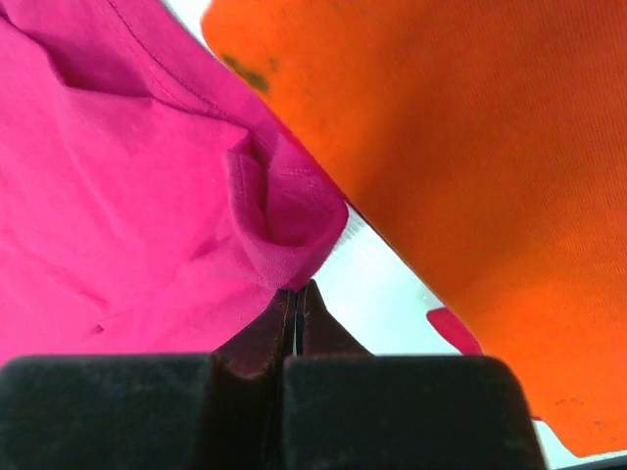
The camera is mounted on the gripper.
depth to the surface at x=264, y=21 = 8.1 centimeters
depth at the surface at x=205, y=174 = 19.1 centimeters
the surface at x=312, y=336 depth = 8.9 centimeters
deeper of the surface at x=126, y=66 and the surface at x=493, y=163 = the surface at x=126, y=66
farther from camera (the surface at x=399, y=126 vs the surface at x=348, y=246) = the surface at x=348, y=246
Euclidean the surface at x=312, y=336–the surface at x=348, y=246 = 11.4 centimeters
